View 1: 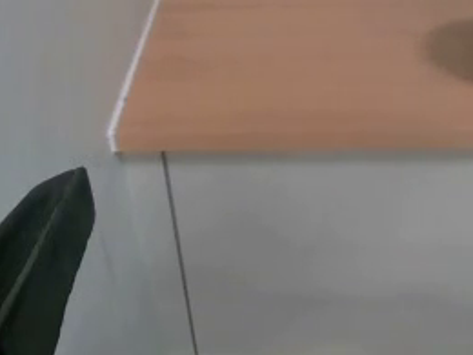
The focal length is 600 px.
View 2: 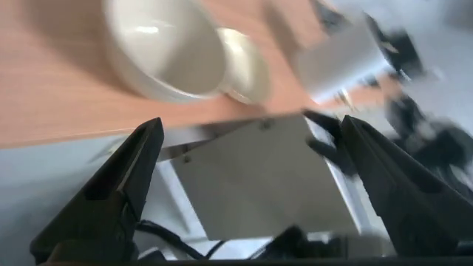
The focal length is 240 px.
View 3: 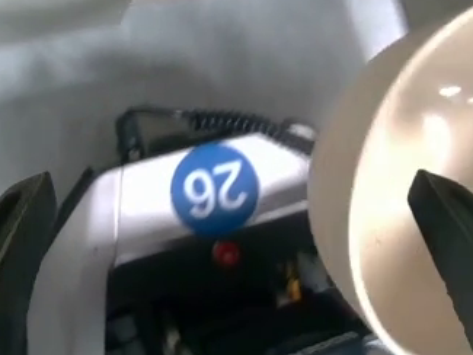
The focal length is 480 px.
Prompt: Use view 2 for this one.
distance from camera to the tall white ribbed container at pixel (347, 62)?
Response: 54.4cm

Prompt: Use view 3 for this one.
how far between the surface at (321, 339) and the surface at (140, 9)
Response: 51.0cm

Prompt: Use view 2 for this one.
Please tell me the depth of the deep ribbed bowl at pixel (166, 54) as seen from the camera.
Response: 29.3cm

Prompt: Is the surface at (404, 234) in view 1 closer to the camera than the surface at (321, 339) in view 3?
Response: no

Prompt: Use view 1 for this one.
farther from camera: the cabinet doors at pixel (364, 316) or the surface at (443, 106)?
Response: the cabinet doors at pixel (364, 316)

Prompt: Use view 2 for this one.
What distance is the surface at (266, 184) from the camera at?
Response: 77.5cm

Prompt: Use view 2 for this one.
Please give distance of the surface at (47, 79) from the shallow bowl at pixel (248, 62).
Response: 31.7cm

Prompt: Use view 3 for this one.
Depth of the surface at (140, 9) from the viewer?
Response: 66.0cm

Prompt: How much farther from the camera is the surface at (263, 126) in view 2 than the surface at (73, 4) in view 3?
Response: 24.2cm

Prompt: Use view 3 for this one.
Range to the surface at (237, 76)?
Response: 72.1cm

